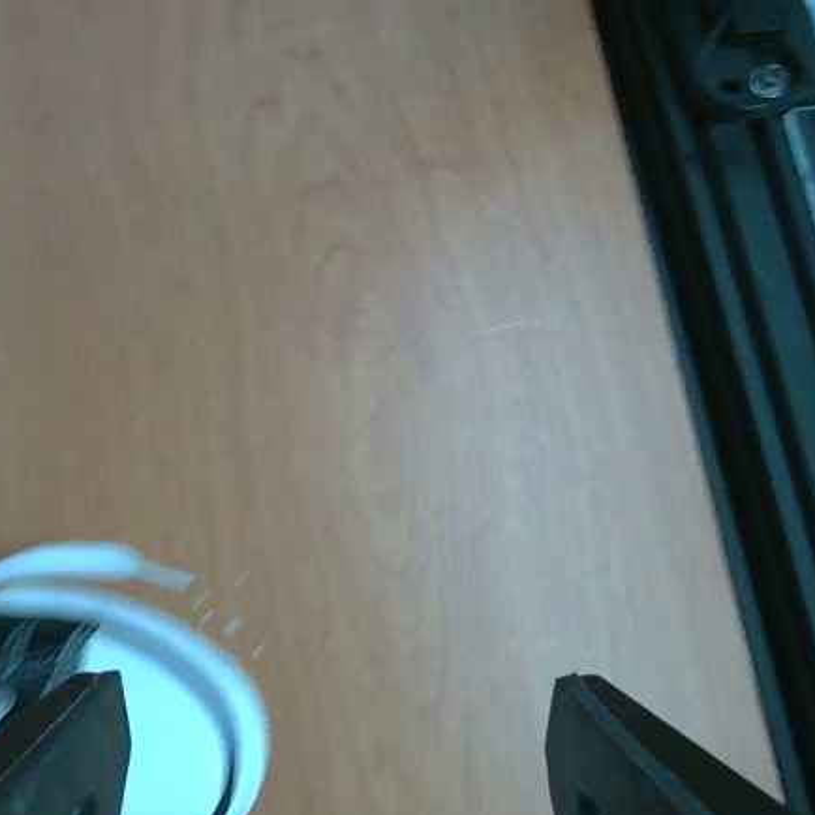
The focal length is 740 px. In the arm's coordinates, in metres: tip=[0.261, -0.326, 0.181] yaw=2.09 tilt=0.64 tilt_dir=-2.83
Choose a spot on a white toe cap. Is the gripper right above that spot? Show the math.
White toe cap: at (168, 761)
Spot straight below the gripper: (266, 640)
Gap right in the picture ~ -0.030 m
Gap up in the picture ~ -0.032 m
Picture right, in the arm's axes = (cos(yaw), sin(yaw)) = (cos(2.09), sin(2.09)) = (-0.496, 0.868)
Picture up, in the arm's axes = (-sin(yaw), cos(yaw)) = (-0.868, -0.496)
Move = gap right * picture right + gap up * picture up = -0.030 * (-0.496, 0.868) + (-0.032) * (-0.868, -0.496) = (0.043, -0.010) m
Goal = tip + move = (0.261, -0.326) + (0.043, -0.010) = (0.304, -0.336) m
Distance to move = sqrt(0.043**2 + (-0.010)**2) = 0.044 m
Lined up (within 0.02 m)? 0.044 >= 0.02, so no
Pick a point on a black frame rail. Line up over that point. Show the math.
Black frame rail: at (735, 376)
Spot straight below the gripper: (266, 640)
Gap right in the picture ~ 0.194 m
Gap up in the picture ~ 0.106 m
Picture right, in the arm's axes = (cos(yaw), sin(yaw)) = (cos(2.09), sin(2.09)) = (-0.496, 0.868)
Picture up, in the arm's axes = (-sin(yaw), cos(yaw)) = (-0.868, -0.496)
Move = gap right * picture right + gap up * picture up = 0.194 * (-0.496, 0.868) + 0.106 * (-0.868, -0.496) = (-0.188, 0.116) m
Goal = tip + move = (0.261, -0.326) + (-0.188, 0.116) = (0.073, -0.210) m
Distance to move = sqrt((-0.188)**2 + 0.116**2) = 0.221 m
Lined up already (within 0.02 m)? 0.221 >= 0.02, so no
